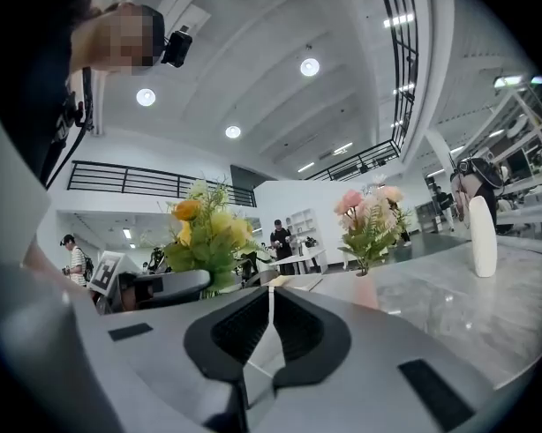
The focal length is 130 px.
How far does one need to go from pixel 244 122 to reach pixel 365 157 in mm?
4255

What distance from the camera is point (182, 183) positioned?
326.9 centimetres

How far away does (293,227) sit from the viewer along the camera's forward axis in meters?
3.73

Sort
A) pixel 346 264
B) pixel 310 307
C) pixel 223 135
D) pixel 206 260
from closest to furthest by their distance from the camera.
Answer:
pixel 310 307 → pixel 206 260 → pixel 346 264 → pixel 223 135

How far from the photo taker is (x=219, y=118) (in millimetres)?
3583

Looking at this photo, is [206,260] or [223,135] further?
[223,135]

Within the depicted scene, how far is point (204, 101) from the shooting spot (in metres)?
2.95

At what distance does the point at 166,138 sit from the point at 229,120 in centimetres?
211.2

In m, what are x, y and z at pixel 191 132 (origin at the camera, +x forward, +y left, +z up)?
(3.723, 2.706, 2.838)

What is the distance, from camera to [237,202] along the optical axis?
4326mm

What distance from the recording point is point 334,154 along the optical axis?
5238 mm

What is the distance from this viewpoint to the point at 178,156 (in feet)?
11.24

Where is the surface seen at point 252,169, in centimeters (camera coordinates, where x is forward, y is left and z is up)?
(509.8, 71.8, 184.8)

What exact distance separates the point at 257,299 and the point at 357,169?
16.502 ft

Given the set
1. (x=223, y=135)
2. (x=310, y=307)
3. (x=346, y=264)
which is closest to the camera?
(x=310, y=307)

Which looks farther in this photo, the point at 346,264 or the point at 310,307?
the point at 346,264

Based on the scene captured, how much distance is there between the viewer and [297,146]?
5.36 m

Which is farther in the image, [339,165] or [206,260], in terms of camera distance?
[339,165]

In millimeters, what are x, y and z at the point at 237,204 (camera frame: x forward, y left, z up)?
(4308, 1087, 405)

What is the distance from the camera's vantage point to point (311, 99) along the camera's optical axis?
3507 millimetres

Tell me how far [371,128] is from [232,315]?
656.0 cm

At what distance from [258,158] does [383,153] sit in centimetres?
473.2

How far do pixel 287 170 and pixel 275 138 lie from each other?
1869 mm
